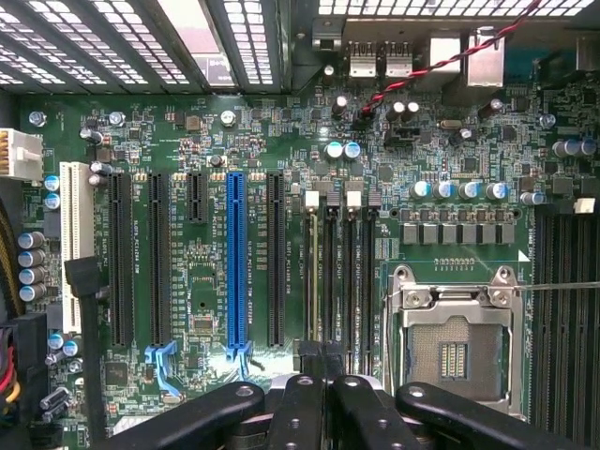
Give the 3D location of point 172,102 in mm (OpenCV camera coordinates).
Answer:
(-67, -67, 193)

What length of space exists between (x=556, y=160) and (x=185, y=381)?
0.763ft

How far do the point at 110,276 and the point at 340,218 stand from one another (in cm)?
12.4

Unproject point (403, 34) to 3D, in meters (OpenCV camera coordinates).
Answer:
(0.048, -0.089, 0.168)

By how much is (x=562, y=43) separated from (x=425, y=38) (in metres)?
0.068

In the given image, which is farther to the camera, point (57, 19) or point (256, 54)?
point (256, 54)

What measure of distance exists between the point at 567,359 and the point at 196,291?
0.204 m

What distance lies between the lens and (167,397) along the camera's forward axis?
19.6 centimetres

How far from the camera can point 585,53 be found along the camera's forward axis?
0.171 metres

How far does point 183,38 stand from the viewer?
136mm

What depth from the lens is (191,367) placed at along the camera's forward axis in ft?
0.646

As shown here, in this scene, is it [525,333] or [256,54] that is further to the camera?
[525,333]

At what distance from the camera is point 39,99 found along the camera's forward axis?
0.192 meters

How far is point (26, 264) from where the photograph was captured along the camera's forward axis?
187 mm

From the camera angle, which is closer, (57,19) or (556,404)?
(57,19)

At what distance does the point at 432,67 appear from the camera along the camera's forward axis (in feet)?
0.500

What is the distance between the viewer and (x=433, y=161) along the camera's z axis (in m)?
0.196

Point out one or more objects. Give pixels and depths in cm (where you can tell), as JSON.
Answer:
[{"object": "red-and-black twisted wire", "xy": [441, 64]}, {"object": "circuit board", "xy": [206, 281], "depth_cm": 19.6}]
